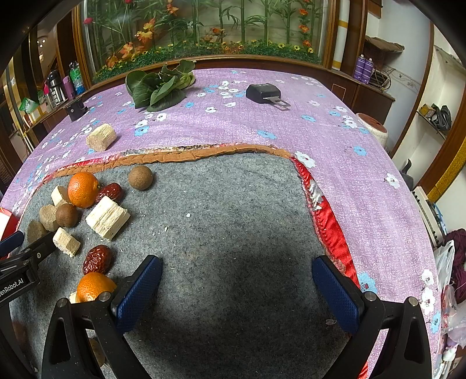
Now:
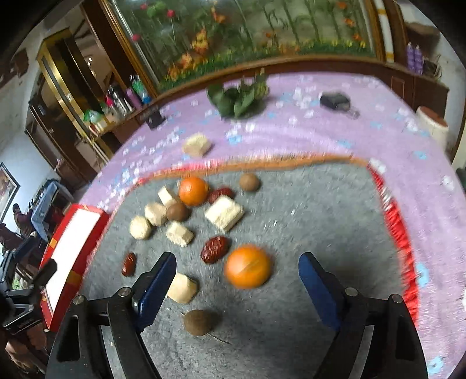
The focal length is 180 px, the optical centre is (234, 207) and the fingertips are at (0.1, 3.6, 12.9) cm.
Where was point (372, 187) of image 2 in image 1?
[296, 183]
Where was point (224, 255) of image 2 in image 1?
[108, 270]
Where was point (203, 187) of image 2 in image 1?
[91, 185]
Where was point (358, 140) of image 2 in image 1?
[284, 132]
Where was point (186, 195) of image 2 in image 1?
[73, 195]
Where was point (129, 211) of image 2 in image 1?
[32, 213]
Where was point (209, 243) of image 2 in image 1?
[89, 254]
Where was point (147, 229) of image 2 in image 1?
[41, 235]
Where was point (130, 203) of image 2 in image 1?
[34, 204]
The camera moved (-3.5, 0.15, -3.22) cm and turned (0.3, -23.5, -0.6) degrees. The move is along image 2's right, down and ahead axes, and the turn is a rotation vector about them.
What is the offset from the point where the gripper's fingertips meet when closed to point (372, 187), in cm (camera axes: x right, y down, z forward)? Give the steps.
Match in image 1: (296, 183)
Lens distortion: too large to triangulate
Estimated depth ≈ 14.1 cm
Right of the camera ≈ 13.8 cm
Down from the camera ≈ -2.0 cm
Offset = (right, down, depth) − fingertips = (13.8, -2.0, 14.1) − (0.1, 3.6, 12.9) = (13.7, -5.6, 1.2) cm
Would closing now pinch that exact spot? no
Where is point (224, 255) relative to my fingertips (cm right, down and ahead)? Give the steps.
Match in image 1: (108, 270)
Lens distortion: too large to triangulate
Estimated depth ≈ 16.5 cm
Right of the camera = (x − centre x) × depth / focal length = (224 − 234) × 16.5 / 180 = -0.9 cm
Down from the camera = (y − centre y) × depth / focal length = (255 − 207) × 16.5 / 180 = 4.4 cm
Offset = (right, down, depth) − fingertips = (-0.9, 4.4, 16.5) − (0.1, 3.6, 12.9) = (-1.0, 0.8, 3.6) cm
Would closing now pinch that exact spot? no
